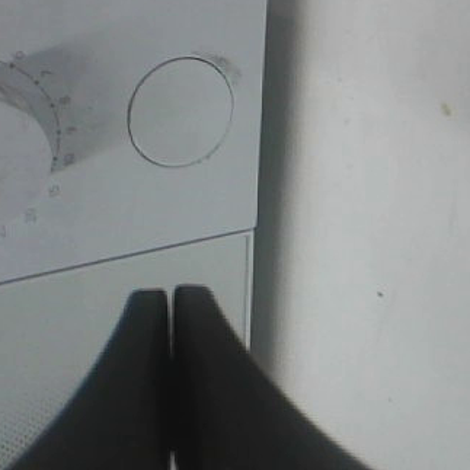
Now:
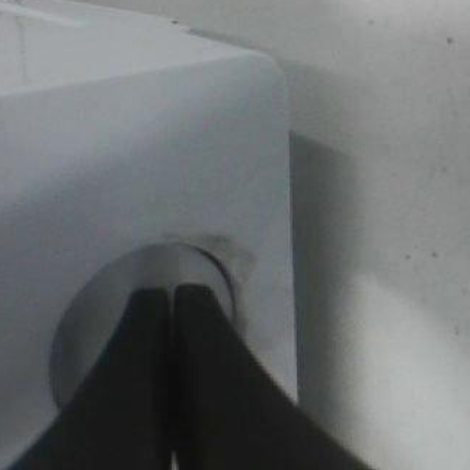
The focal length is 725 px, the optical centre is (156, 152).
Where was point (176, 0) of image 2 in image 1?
out of view
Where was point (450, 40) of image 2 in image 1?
out of view
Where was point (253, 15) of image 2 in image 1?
out of view
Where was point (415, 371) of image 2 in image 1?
[323, 146]
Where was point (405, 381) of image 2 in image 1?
[318, 153]
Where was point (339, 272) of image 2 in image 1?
[291, 96]
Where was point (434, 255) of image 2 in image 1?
[338, 78]
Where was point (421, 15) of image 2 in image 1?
out of view
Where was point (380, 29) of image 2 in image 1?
out of view
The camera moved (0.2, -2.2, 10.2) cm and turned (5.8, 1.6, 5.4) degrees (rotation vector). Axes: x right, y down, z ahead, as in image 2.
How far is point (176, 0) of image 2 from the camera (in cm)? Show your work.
Same point in image 1: out of view, so can't triangulate
Depth ≈ 18.9 cm
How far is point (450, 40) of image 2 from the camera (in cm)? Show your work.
Same point in image 1: out of view, so can't triangulate
Depth ≈ 11.0 cm
